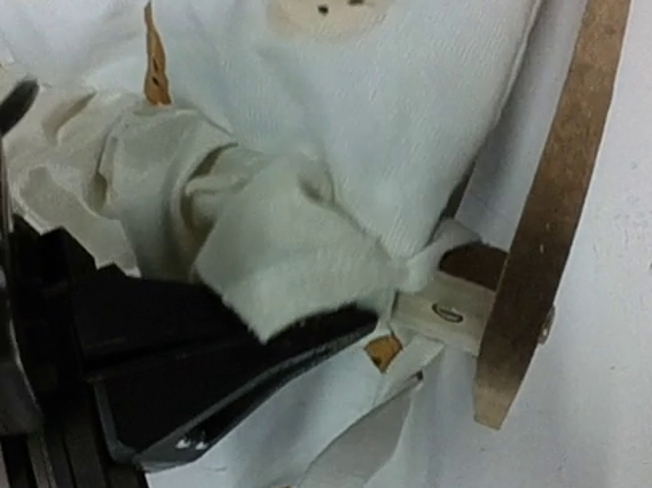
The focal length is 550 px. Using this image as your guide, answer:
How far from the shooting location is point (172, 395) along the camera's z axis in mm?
124

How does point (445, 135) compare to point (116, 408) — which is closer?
point (116, 408)

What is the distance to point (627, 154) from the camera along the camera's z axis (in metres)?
0.273

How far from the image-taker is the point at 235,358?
0.438ft

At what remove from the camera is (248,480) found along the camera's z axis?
24.4 cm

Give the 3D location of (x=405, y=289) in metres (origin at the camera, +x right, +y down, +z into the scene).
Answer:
(0.022, 0.012, 0.150)

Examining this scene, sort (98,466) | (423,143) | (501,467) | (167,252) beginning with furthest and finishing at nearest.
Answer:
(501,467) > (167,252) > (423,143) > (98,466)

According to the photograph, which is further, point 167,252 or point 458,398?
point 458,398

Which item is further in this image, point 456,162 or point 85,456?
point 456,162

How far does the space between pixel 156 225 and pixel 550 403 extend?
0.183m

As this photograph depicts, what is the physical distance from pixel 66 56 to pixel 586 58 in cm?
18.6

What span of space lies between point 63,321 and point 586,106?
13.7cm

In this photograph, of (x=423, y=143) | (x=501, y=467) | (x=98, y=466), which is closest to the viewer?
(x=98, y=466)

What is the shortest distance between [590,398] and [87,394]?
20.9cm

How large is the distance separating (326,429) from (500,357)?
0.481 ft

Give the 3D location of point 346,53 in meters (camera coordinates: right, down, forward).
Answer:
(0.005, -0.050, 0.139)

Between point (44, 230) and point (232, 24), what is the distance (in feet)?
0.360

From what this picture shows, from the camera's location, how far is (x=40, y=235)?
154 mm

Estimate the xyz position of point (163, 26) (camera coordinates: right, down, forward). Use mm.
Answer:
(-50, -68, 159)

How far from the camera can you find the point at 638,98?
0.941ft

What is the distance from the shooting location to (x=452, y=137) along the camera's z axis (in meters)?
0.140

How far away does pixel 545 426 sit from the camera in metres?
0.224

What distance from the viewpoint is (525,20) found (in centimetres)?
15.7
